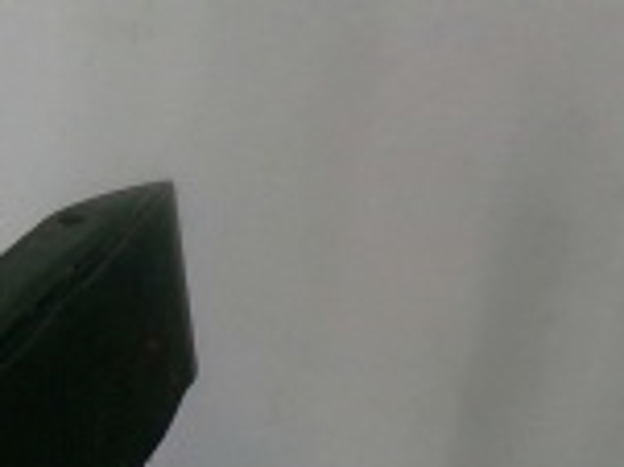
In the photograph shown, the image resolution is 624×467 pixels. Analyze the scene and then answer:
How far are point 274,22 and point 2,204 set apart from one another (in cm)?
9.0

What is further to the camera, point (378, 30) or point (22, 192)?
point (22, 192)

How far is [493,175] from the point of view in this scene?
223 mm

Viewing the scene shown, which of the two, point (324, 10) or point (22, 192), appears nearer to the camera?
point (324, 10)

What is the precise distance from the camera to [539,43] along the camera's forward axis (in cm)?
21.1

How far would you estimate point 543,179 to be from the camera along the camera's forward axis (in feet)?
0.721

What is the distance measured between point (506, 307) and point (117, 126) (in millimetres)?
111

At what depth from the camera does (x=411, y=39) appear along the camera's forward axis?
0.219 metres

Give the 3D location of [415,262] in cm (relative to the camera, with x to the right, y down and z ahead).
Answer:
(2.7, 0.7, 23.4)

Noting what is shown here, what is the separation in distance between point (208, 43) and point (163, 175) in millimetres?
37

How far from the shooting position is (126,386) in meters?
0.086

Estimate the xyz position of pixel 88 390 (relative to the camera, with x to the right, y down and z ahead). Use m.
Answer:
(-0.018, 0.013, 0.080)

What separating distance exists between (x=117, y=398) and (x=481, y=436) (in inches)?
6.85

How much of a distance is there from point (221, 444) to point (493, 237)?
0.096m

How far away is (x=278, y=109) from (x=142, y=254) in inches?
5.80

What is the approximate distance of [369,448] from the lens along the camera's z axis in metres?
0.251

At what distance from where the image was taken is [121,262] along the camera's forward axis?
0.277 feet

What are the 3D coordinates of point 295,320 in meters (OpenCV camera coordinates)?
(-0.003, 0.023, 0.246)

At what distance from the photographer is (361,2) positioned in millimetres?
219

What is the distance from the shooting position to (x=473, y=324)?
0.234 meters
